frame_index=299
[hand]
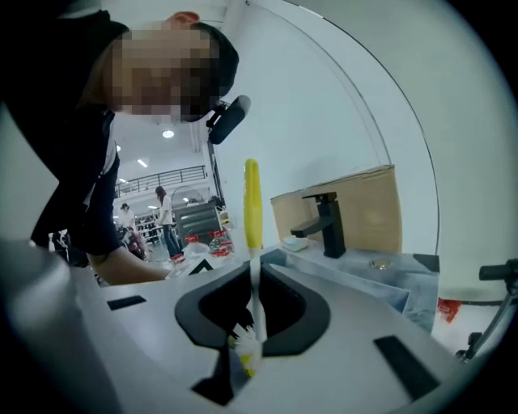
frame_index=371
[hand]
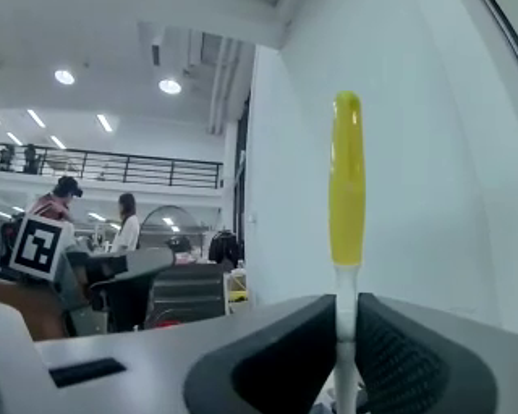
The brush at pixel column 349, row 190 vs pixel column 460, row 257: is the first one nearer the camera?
yes

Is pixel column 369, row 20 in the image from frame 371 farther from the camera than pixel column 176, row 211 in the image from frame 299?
no

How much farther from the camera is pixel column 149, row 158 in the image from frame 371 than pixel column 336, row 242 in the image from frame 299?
557.1 centimetres

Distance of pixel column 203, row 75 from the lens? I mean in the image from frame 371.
514.7 centimetres

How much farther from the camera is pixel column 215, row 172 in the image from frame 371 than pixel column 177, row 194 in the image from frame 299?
130.3 centimetres

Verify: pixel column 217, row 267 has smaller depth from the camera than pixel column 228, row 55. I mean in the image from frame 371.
yes

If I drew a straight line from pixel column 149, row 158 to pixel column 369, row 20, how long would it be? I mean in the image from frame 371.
598.6 centimetres

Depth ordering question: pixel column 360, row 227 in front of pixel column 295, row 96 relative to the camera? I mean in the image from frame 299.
yes

